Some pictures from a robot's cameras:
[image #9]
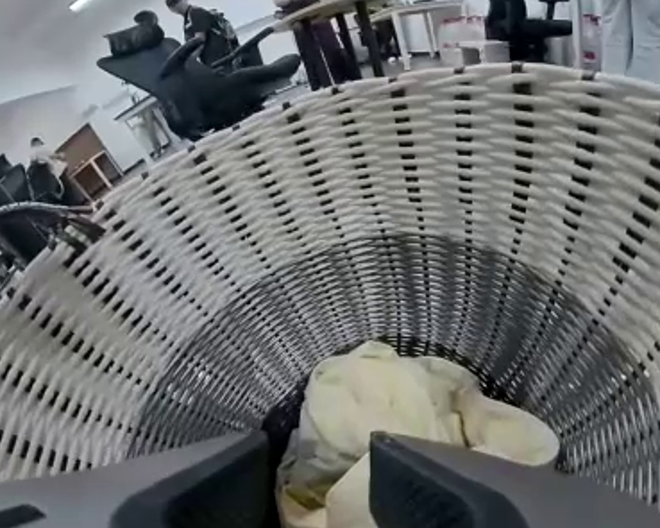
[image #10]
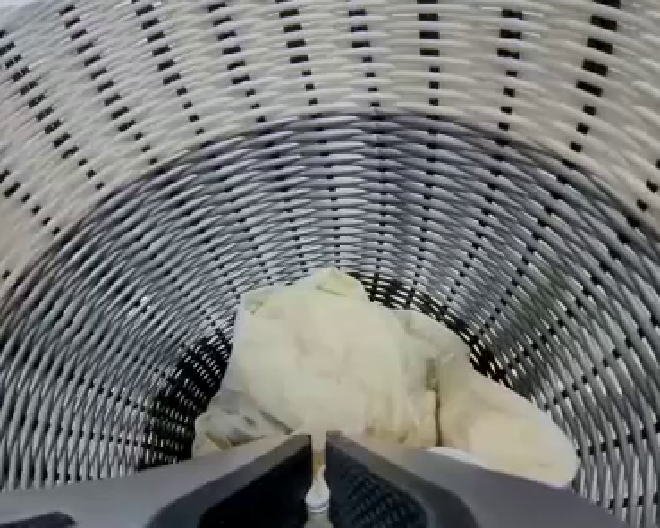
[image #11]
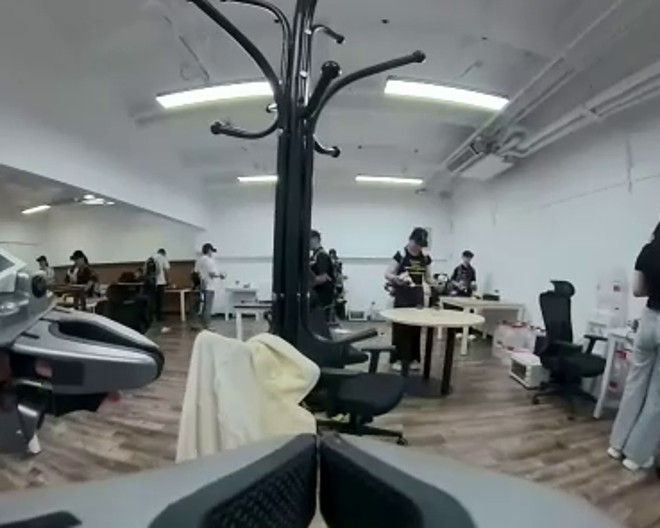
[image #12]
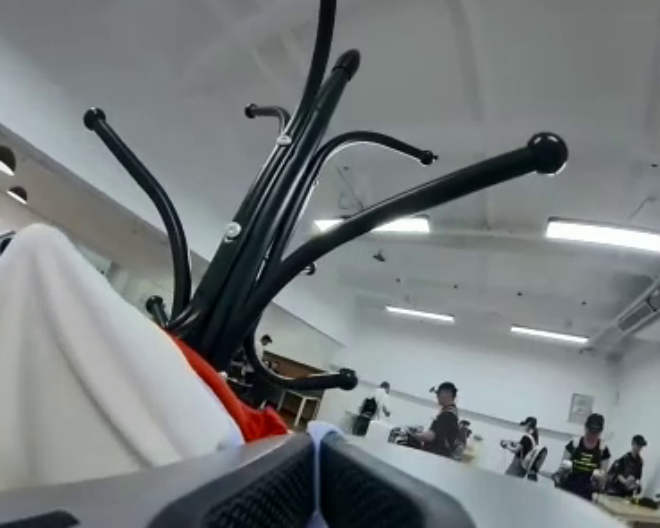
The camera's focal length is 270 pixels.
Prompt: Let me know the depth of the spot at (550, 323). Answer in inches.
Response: The spot at (550, 323) sits 154.2 in from the camera.

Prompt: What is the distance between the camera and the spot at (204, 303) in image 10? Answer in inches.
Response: The spot at (204, 303) in image 10 appears at a camera distance of 8.9 in.

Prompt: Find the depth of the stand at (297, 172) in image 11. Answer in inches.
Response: The distance from the camera to the stand at (297, 172) in image 11 is 15.2 in.

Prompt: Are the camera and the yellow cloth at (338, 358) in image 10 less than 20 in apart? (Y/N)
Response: Y

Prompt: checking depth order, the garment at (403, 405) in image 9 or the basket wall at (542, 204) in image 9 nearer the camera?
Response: Between the basket wall at (542, 204) in image 9 and the garment at (403, 405) in image 9, the nearer to the camera turns out to be the basket wall.

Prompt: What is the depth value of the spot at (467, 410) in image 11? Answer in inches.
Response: Judging by eye, the spot at (467, 410) in image 11 is 74.8 in from the camera.

